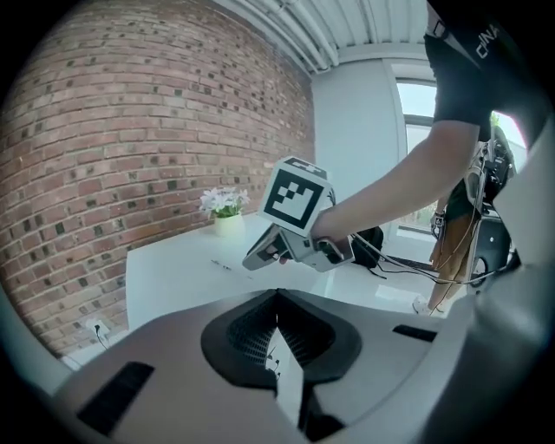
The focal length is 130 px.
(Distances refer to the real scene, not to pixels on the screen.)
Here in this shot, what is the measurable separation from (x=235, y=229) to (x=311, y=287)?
391 mm

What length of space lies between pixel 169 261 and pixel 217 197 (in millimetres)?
273

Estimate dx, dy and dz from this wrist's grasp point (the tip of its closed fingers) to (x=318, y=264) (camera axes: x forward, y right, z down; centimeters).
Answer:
(8.2, 5.5, 0.9)

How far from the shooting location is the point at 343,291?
1.10 m

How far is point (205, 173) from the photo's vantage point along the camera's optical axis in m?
0.63

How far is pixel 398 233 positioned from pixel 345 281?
3.148 feet

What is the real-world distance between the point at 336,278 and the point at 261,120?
1.66 metres

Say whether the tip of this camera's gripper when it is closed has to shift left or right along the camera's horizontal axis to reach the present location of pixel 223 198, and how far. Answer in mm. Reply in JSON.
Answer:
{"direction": "left", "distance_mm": 211}

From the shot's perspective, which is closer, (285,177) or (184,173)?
(285,177)

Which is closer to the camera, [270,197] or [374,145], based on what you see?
[270,197]

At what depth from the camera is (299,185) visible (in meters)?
0.14

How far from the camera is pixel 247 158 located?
0.84m

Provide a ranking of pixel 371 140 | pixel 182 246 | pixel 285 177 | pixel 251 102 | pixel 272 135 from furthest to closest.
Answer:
pixel 371 140
pixel 272 135
pixel 251 102
pixel 182 246
pixel 285 177

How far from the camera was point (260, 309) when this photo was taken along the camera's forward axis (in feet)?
0.27

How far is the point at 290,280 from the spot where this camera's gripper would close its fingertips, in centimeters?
19.4

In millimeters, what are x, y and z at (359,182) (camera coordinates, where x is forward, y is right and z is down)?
(1526, 1074, -539)

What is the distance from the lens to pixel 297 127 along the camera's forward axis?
1.28 metres

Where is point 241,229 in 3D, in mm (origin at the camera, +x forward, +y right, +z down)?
(570, -162, 27)

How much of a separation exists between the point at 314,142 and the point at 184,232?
1.89 metres

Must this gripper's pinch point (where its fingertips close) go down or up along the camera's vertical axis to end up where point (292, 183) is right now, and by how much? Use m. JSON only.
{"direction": "up", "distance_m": 0.096}

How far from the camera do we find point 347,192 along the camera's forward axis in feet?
5.40

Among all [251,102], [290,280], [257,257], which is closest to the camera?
[257,257]

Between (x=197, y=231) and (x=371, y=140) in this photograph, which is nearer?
(x=197, y=231)

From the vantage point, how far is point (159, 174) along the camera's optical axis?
452mm

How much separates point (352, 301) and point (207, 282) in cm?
122.4

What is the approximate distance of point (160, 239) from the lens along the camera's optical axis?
1.636 feet

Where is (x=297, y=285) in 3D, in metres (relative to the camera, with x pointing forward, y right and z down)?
(0.270, 0.042, 0.137)
